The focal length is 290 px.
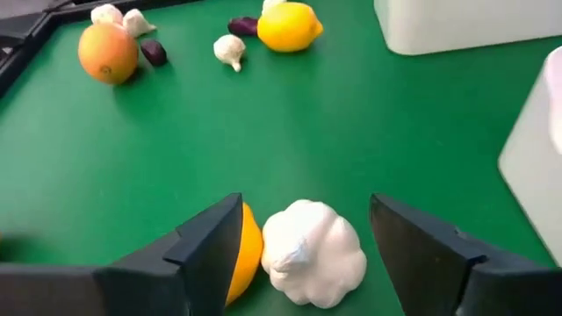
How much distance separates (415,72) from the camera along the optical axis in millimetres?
270

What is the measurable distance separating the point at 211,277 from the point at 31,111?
15.46 inches

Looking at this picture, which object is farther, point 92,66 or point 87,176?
point 92,66

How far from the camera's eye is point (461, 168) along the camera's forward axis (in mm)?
207

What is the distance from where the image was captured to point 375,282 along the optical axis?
174 mm

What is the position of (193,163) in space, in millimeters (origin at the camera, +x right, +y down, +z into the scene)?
(-79, 2, 249)

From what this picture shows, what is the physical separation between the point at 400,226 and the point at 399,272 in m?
0.016

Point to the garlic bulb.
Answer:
(313,251)

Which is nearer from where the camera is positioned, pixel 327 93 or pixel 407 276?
pixel 407 276

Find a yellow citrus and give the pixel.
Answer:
(244, 254)

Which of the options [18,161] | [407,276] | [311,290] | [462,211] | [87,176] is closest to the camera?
[407,276]

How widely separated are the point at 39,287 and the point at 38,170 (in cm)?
31.9

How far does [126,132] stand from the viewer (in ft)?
0.936

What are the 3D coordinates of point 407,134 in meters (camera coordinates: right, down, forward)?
(0.101, -0.021, 0.231)

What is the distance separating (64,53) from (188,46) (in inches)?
7.70

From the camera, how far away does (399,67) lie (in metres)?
0.278

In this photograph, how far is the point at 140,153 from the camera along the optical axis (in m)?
0.266

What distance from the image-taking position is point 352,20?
13.24 inches

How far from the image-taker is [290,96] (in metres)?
0.277
